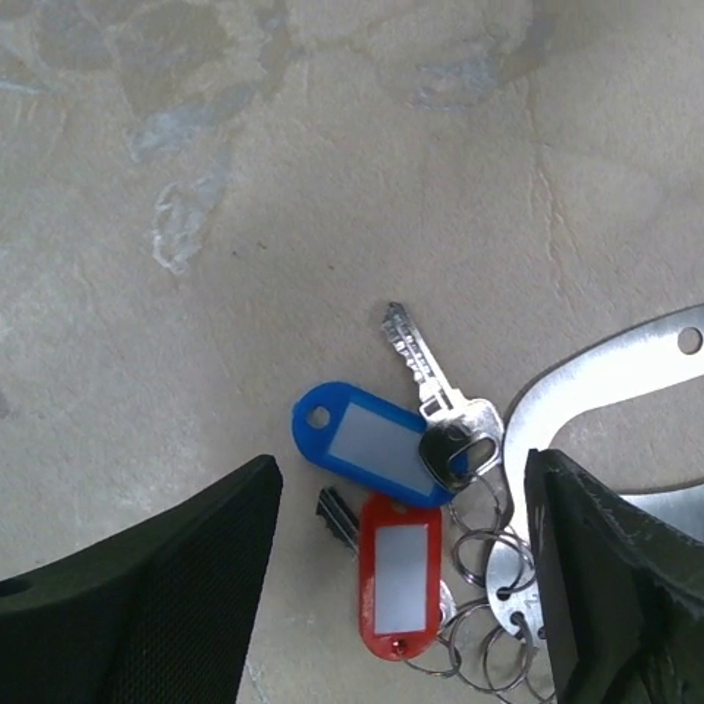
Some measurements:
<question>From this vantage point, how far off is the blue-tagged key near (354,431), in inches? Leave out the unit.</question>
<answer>6.4</answer>
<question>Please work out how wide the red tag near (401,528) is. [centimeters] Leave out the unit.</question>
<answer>2.2</answer>
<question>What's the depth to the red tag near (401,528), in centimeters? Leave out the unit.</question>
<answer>17.0</answer>
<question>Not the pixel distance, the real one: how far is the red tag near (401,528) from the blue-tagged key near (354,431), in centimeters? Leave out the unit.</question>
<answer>3.0</answer>
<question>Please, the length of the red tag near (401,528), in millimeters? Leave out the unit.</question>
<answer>43</answer>
